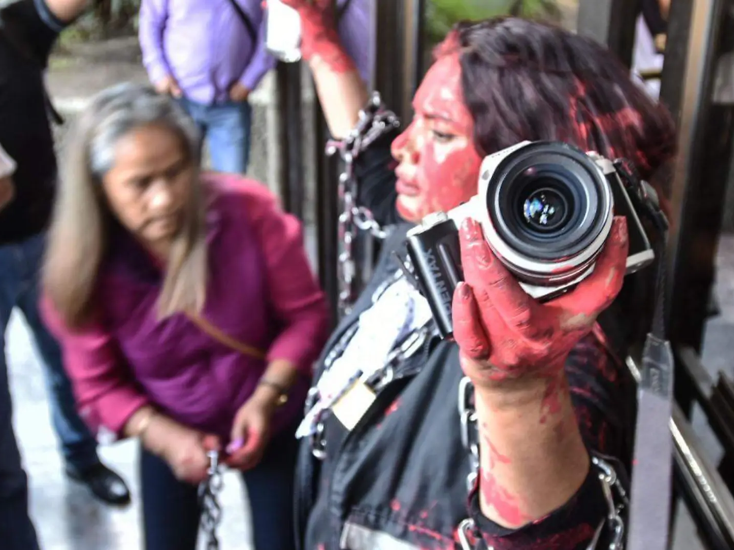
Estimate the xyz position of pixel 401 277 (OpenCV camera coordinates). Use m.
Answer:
(0.04, 0.00, 0.87)

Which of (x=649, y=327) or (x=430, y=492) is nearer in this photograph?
(x=430, y=492)

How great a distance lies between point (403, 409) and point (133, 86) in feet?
2.39

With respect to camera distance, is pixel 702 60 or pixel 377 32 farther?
pixel 377 32

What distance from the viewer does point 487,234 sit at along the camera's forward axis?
458 millimetres

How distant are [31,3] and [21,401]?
3.74 ft

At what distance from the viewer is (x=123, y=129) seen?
106 centimetres

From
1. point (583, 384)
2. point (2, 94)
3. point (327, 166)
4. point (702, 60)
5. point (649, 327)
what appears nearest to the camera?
point (583, 384)

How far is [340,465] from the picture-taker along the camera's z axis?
813 millimetres

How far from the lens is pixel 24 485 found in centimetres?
144

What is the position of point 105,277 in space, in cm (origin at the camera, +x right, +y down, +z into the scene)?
(-39, 0, 109)

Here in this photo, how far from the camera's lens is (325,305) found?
1.24 m

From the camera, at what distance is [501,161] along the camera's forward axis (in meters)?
0.47

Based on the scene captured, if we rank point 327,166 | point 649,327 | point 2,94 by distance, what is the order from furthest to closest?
point 327,166 → point 2,94 → point 649,327

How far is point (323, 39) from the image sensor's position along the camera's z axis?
117 cm

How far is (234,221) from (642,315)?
624 mm

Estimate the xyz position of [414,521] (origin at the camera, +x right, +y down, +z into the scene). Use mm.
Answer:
(47, 243, 718)

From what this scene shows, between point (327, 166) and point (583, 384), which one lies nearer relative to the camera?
point (583, 384)

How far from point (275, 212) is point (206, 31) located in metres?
0.66

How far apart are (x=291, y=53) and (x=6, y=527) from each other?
1.05 metres

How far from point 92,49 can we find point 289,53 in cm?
62

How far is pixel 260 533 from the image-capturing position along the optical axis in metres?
1.27

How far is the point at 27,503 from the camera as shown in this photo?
4.82 feet
